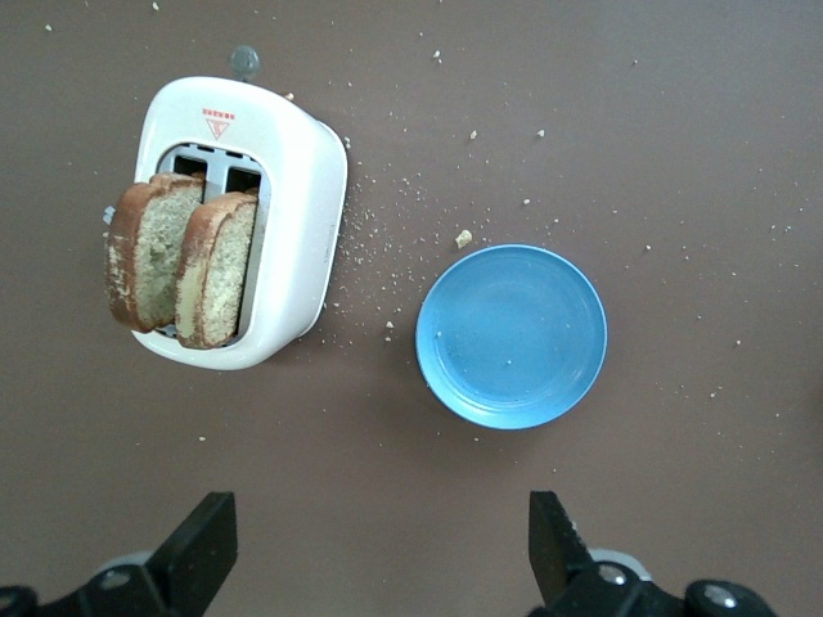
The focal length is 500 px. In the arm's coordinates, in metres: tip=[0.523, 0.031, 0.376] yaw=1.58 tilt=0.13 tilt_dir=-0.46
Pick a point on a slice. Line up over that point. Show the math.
Slice: pixel (147, 228)
Where the gripper would land: (426, 303)
Gap right in the picture ≈ -0.168 m
Gap up in the picture ≈ 0.087 m
Picture right, in the arm's axes = (cos(yaw), sin(yaw)) = (cos(1.58), sin(1.58)) = (-0.009, 1.000)
Picture up, in the arm's axes = (-sin(yaw), cos(yaw)) = (-1.000, -0.009)
Move = gap right × picture right + gap up × picture up = -0.168 × (-0.009, 1.000) + 0.087 × (-1.000, -0.009) = (-0.085, -0.169) m
Target = tip + move = (0.523, 0.031) + (-0.085, -0.169) = (0.438, -0.138) m
Distance to move = √((-0.085)² + (-0.169)²) = 0.189 m
Already lined up (within 0.02 m)? 0.189 ≥ 0.02, so no
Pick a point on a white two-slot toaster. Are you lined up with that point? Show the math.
White two-slot toaster: pixel (233, 131)
Where the gripper would land: (426, 303)
Gap right in the picture ≈ -0.131 m
Gap up in the picture ≈ 0.152 m
Picture right, in the arm's axes = (cos(yaw), sin(yaw)) = (cos(1.58), sin(1.58)) = (-0.009, 1.000)
Picture up, in the arm's axes = (-sin(yaw), cos(yaw)) = (-1.000, -0.009)
Move = gap right × picture right + gap up × picture up = -0.131 × (-0.009, 1.000) + 0.152 × (-1.000, -0.009) = (-0.151, -0.132) m
Target = tip + move = (0.523, 0.031) + (-0.151, -0.132) = (0.372, -0.101) m
Distance to move = √((-0.151)² + (-0.132)²) = 0.201 m
Lined up (within 0.02 m)? 0.201 ≥ 0.02, so no
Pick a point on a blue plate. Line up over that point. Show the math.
Blue plate: pixel (512, 320)
Where the gripper would land: (426, 303)
Gap right in the picture ≈ 0.090 m
Gap up in the picture ≈ -0.024 m
Picture right, in the arm's axes = (cos(yaw), sin(yaw)) = (cos(1.58), sin(1.58)) = (-0.009, 1.000)
Picture up, in the arm's axes = (-sin(yaw), cos(yaw)) = (-1.000, -0.009)
Move = gap right × picture right + gap up × picture up = 0.090 × (-0.009, 1.000) + (-0.024) × (-1.000, -0.009) = (0.023, 0.090) m
Target = tip + move = (0.523, 0.031) + (0.023, 0.090) = (0.546, 0.121) m
Distance to move = √(0.023² + 0.090²) = 0.093 m
Already lined up (within 0.02 m)? 0.093 ≥ 0.02, so no
